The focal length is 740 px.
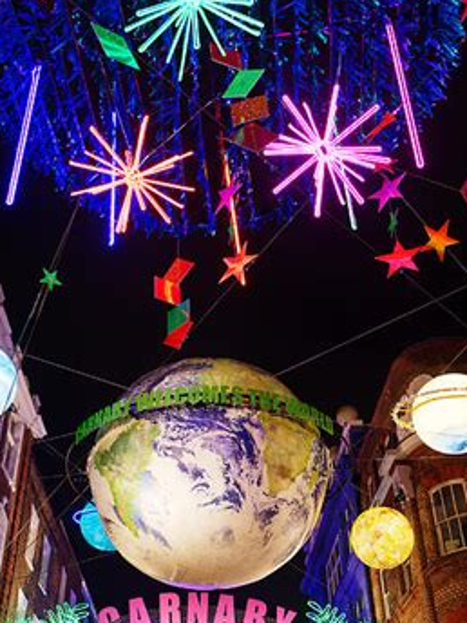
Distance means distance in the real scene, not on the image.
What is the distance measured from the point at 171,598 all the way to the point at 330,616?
12.7 feet

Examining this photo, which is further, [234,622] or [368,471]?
[368,471]

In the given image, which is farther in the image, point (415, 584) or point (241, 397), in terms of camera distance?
point (415, 584)

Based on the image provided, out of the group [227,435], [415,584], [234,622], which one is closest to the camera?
[227,435]

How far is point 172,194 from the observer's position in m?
11.4

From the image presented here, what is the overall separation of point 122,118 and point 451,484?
13855 mm

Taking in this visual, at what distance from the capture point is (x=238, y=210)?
12.1 metres

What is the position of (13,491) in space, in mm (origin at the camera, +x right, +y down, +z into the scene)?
(-6888, 5632, 22395)

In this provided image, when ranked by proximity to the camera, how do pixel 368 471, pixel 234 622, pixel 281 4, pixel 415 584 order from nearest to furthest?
pixel 281 4 → pixel 234 622 → pixel 415 584 → pixel 368 471

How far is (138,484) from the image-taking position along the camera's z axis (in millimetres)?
6193

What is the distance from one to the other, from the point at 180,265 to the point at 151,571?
14.4 ft

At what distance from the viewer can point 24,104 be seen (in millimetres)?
9774

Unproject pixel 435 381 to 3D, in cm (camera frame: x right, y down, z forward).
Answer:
(255, 90, 939)

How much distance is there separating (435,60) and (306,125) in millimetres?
1917

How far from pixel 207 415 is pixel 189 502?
0.76 metres

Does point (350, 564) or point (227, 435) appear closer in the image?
point (227, 435)

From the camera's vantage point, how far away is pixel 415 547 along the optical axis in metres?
19.7

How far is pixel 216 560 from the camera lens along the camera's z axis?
610cm

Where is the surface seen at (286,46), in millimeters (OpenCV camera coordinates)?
(690, -3429, 10232)

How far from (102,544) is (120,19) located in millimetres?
9413

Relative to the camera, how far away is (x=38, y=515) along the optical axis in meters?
25.7

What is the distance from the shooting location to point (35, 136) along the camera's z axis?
10216 mm

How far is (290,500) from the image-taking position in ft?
20.8
